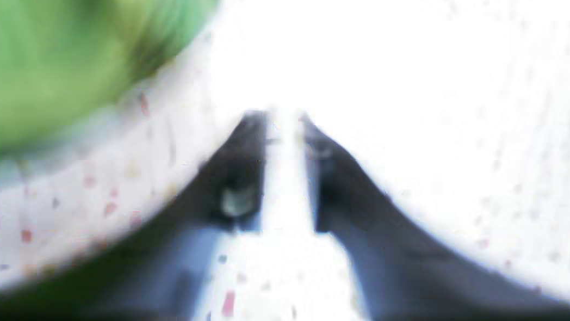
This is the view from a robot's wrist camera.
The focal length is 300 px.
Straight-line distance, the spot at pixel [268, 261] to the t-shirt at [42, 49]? 219 millimetres.
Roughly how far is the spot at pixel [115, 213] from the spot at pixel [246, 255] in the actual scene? 99 millimetres.
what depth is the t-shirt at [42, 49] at 199 millimetres.
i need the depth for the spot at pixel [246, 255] 225 millimetres.
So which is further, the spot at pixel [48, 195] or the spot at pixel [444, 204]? The spot at pixel [444, 204].
